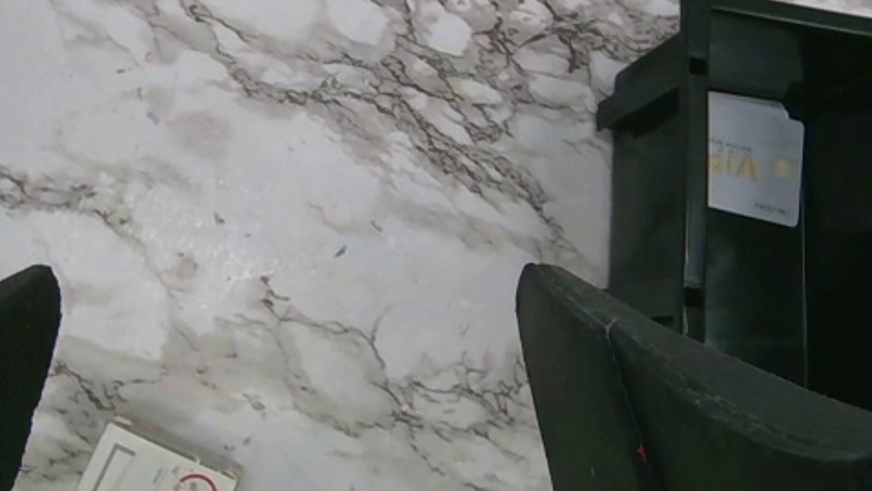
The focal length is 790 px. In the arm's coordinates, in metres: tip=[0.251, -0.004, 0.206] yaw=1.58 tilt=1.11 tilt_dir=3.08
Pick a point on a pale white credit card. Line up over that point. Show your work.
Pale white credit card: at (756, 135)
Going straight down, the gripper lands at: (244, 329)
Offset right in the picture ~ 0.247 m
Offset up in the picture ~ 0.093 m
Picture right, in the arm's axes = (cos(yaw), sin(yaw)) = (cos(1.58), sin(1.58)) = (-0.009, 1.000)
Picture up, in the arm's axes = (-sin(yaw), cos(yaw)) = (-1.000, -0.009)
Move = offset right * picture right + offset up * picture up = 0.247 * (-0.009, 1.000) + 0.093 * (-1.000, -0.009) = (-0.095, 0.246) m
Target = tip + move = (0.251, -0.004) + (-0.095, 0.246) = (0.156, 0.242) m
Distance to move = sqrt((-0.095)**2 + 0.246**2) = 0.264 m
Already lined up (within 0.02 m)? 0.264 >= 0.02, so no
